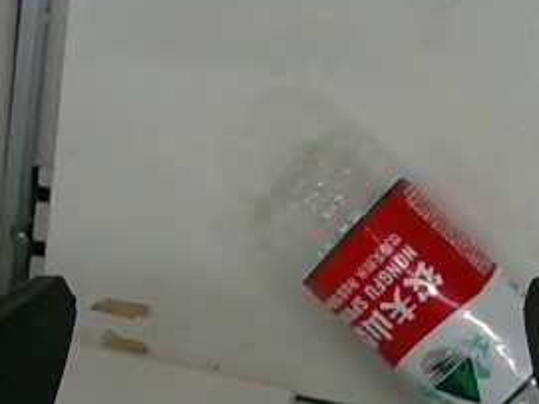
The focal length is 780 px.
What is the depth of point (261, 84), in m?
0.369
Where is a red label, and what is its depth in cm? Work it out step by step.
Pixel: (406, 267)
Edge pixels: (352, 325), (450, 224)
Span in pixels = sqrt((450 - 352)^2 + (325 - 224)^2) = 141 px
True span: about 5.7 cm
Depth = focal length * true span / span in pixels = 780 * 5.7 / 141 = 31.5 cm
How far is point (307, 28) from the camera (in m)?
0.362
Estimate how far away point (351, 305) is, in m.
0.310
